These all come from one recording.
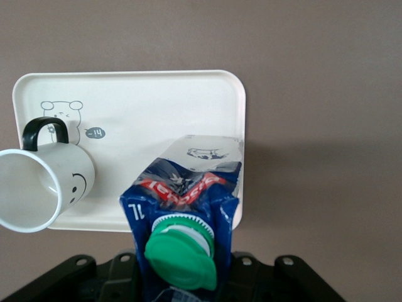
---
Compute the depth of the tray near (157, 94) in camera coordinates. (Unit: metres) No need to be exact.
around 0.32 meters
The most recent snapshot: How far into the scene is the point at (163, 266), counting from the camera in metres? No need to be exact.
around 0.11 meters
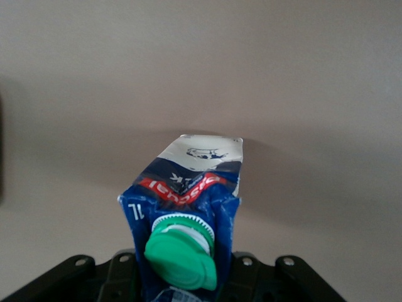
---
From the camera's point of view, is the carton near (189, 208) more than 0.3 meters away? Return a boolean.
false
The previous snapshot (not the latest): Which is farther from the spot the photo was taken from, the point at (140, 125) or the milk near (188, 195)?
the point at (140, 125)
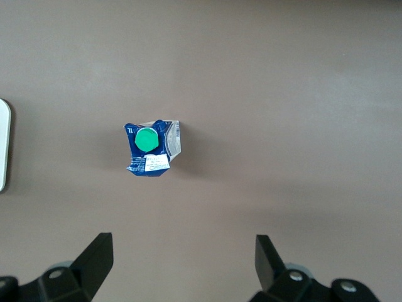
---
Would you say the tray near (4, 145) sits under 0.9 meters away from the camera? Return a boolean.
true
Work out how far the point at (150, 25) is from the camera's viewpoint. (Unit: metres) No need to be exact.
around 0.51 meters
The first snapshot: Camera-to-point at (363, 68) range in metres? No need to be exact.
around 0.30 meters
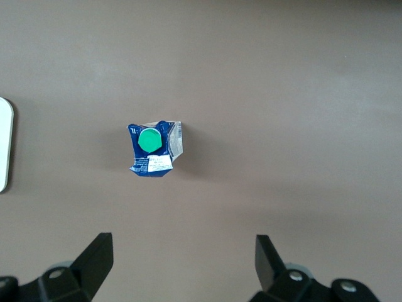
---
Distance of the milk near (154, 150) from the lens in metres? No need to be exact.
around 0.34 meters
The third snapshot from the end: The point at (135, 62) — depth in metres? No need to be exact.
around 0.31 meters
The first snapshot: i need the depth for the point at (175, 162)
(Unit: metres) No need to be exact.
around 0.19 meters
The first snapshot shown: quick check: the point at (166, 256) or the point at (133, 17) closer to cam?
the point at (166, 256)
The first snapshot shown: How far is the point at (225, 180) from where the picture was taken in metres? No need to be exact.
around 0.14 meters
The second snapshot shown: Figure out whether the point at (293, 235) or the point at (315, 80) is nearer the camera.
the point at (315, 80)
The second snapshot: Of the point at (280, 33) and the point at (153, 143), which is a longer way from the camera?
the point at (153, 143)
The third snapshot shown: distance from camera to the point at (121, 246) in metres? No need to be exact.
around 0.57 meters
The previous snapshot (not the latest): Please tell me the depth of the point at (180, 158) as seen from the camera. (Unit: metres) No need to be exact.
around 0.55 meters
